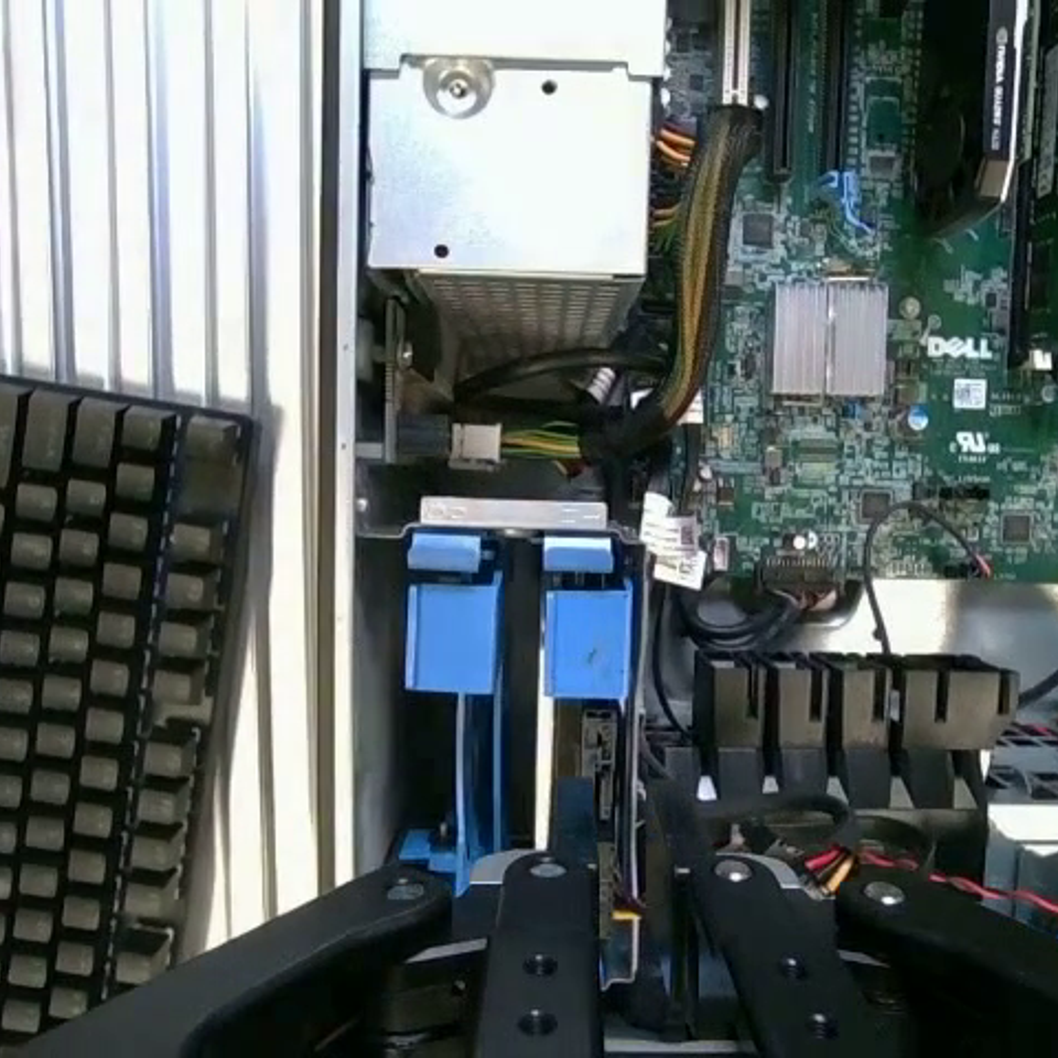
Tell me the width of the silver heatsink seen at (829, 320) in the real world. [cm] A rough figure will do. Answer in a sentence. From the image, the width of the silver heatsink seen at (829, 320) is estimated at 4 centimetres.
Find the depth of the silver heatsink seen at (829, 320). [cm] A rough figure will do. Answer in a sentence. Seen from the camera, the silver heatsink seen at (829, 320) lies at a depth of 33 centimetres.
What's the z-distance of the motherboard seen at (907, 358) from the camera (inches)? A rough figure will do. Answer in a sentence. The distance between the lens and the motherboard seen at (907, 358) is 14 inches.
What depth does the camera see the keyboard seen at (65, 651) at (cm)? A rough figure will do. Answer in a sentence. The keyboard seen at (65, 651) lies at roughly 34 centimetres from the camera.
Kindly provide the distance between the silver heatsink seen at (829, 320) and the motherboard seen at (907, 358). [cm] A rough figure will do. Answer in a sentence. The actual distance between the silver heatsink seen at (829, 320) and the motherboard seen at (907, 358) is close to 4 centimetres.
